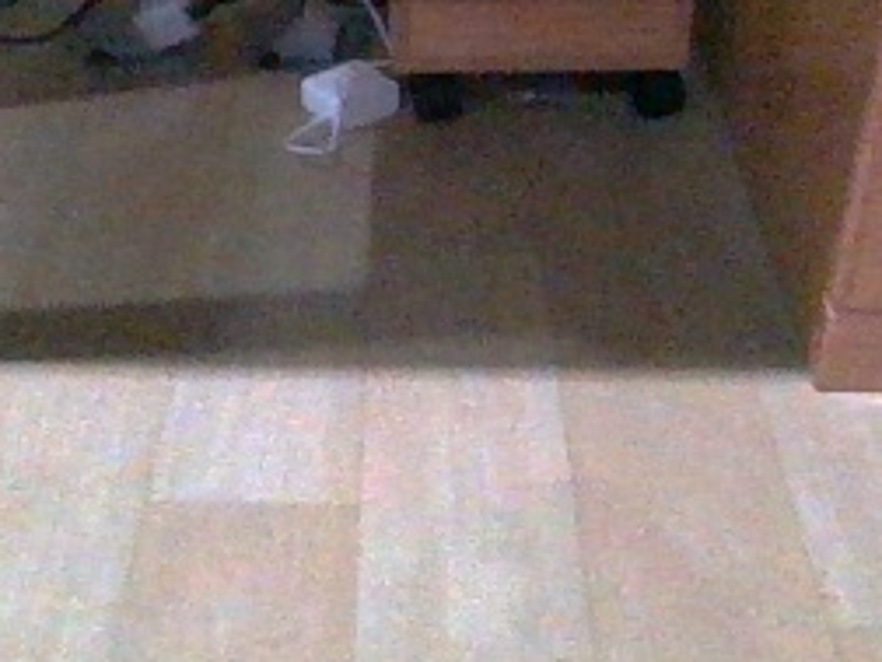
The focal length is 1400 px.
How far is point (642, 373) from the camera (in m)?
0.92
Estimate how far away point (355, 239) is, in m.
1.04
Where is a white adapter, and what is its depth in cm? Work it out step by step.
Position in the image: (351, 99)
Endpoints: (298, 127), (386, 75)
Size in pixels = √((386 - 298)² + (127 - 75)²) = 102 px
Real size ≈ 8.8 cm
Distance from the camera = focal length · real size / size in pixels = 1400 · 8.8 / 102 = 120.8 cm
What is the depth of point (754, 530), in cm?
80.3
